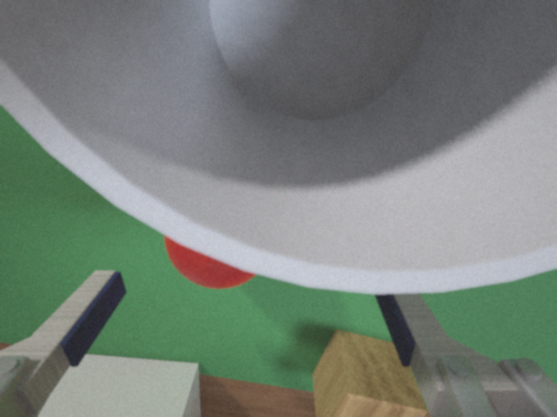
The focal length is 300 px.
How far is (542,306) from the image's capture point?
0.159 meters

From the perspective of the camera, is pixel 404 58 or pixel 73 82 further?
pixel 404 58

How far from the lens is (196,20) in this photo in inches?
3.41

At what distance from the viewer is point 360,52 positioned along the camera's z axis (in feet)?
0.353

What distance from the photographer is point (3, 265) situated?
6.22 inches

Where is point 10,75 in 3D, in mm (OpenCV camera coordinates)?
(-21, -11, 24)

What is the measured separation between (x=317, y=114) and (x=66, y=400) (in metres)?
0.190

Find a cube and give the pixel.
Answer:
[364,380]

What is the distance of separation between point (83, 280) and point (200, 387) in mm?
102

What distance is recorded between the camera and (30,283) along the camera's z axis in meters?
0.163

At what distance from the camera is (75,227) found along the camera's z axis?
14.7 centimetres

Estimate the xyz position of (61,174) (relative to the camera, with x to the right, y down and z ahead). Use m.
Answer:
(-0.097, -0.015, 0.135)

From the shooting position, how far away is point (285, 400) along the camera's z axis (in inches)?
7.90

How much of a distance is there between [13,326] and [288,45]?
21.3cm

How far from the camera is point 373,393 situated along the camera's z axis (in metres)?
0.139

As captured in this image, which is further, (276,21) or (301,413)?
(301,413)

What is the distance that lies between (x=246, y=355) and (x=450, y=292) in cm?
11.9

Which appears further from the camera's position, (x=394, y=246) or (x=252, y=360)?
(x=252, y=360)
